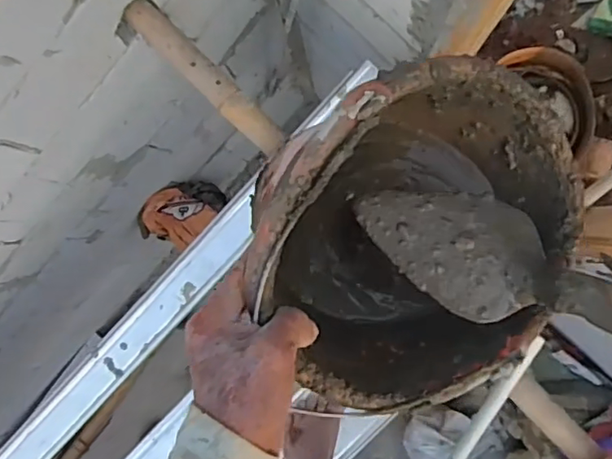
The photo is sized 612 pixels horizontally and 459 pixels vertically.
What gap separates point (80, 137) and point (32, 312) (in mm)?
784

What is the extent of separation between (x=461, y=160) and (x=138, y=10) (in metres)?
0.810

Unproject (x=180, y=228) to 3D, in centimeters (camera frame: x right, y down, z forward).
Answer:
(-44.3, -0.4, 203.8)

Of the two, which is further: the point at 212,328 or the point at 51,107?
the point at 51,107

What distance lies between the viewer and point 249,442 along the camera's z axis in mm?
317

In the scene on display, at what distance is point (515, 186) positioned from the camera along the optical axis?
472mm

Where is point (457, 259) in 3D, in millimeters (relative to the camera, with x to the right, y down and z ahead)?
(99, 19, 387)

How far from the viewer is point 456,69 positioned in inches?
14.76

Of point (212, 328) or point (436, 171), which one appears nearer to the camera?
point (212, 328)

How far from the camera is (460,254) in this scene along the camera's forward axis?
0.387 meters

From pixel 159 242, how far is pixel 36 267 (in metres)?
0.637

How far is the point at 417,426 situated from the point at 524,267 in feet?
7.845

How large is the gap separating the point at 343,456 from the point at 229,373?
0.811 metres

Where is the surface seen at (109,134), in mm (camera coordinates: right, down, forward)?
(-445, -214, 1303)

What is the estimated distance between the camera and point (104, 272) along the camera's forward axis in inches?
77.64

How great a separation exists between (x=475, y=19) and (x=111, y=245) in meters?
1.432

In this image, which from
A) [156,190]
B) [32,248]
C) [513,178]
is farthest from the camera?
[156,190]

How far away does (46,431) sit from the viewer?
1.071 metres

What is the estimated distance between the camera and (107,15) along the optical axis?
38.56 inches

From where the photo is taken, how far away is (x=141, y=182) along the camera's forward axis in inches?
66.55

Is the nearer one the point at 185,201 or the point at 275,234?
the point at 275,234

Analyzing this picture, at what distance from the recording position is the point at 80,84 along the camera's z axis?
1.063m

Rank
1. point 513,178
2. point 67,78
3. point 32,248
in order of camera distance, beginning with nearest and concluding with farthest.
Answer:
point 513,178 → point 67,78 → point 32,248
